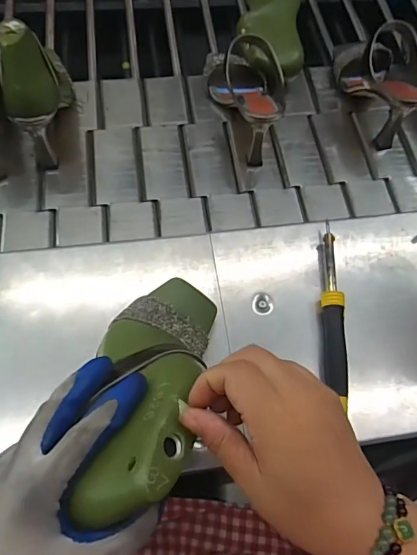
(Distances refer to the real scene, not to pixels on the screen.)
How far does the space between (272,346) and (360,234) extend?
0.178m

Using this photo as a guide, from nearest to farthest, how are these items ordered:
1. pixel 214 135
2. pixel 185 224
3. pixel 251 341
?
pixel 251 341 < pixel 185 224 < pixel 214 135

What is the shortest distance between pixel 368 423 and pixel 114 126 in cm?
50.0

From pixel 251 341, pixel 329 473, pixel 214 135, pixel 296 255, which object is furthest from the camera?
pixel 214 135

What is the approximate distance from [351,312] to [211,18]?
23.30 inches

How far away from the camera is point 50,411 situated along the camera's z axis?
27.5 cm

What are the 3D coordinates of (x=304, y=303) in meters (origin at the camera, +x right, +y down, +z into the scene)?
(0.105, 0.028, 0.473)

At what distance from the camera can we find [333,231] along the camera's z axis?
1.671 ft

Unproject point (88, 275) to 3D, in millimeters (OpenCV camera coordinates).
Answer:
(-127, -2, 468)

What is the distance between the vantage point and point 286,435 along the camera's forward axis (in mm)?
223

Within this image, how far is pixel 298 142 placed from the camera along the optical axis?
62.8 cm

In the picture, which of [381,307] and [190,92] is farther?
[190,92]

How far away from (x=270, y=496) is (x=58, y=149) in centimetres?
54.8

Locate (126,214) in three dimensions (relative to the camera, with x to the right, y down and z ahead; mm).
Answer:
(-104, -80, 556)

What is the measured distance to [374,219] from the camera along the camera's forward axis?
20.65 inches

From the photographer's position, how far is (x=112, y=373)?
0.315 metres

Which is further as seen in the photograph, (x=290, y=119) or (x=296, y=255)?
(x=290, y=119)

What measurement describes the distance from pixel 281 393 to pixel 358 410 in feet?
0.750

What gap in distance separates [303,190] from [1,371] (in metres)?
0.424

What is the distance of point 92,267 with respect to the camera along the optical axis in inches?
18.60

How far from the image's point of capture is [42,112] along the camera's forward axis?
0.499 m

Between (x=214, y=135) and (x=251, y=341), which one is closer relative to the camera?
(x=251, y=341)

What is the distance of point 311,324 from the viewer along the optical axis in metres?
0.465
